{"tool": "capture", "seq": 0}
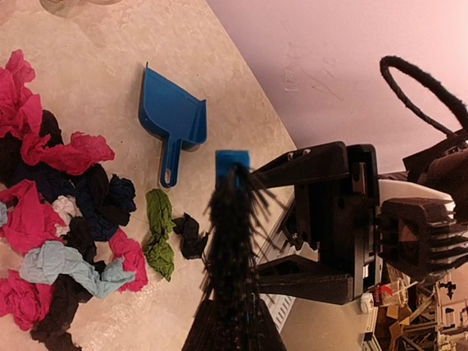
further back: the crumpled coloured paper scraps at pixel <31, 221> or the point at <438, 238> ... crumpled coloured paper scraps at pixel <31, 221>
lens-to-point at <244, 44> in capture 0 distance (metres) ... 0.72
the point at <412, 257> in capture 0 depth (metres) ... 0.11
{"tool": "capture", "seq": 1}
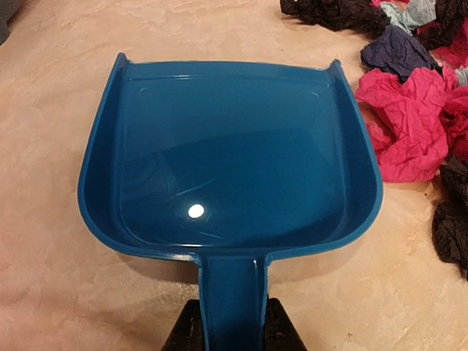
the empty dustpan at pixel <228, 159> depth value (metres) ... 0.12
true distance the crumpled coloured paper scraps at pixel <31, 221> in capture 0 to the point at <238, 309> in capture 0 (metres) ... 0.22
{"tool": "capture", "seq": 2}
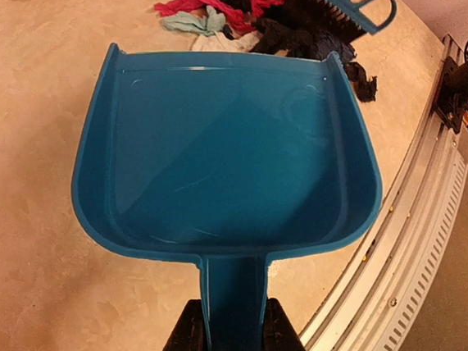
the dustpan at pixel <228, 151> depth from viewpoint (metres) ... 0.12
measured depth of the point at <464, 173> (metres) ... 0.36
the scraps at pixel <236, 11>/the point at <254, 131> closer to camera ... point at <254, 131>
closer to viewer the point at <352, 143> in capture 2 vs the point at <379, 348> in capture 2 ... point at <352, 143> in capture 2
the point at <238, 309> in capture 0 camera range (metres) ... 0.07
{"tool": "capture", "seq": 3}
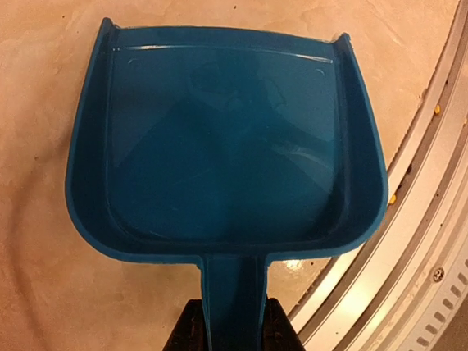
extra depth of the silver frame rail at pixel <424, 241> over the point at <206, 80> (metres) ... 0.03
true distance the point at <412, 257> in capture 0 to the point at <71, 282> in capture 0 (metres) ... 0.26
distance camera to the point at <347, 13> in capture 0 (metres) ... 0.57
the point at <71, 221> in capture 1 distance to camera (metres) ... 0.11
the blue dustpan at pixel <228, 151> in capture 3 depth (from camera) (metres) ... 0.12
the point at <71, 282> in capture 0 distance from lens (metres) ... 0.22
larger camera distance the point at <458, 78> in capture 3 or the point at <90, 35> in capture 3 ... point at <458, 78> in capture 3
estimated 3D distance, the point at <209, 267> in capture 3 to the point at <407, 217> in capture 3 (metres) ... 0.13
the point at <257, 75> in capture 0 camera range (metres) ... 0.75
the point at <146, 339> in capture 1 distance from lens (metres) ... 0.09
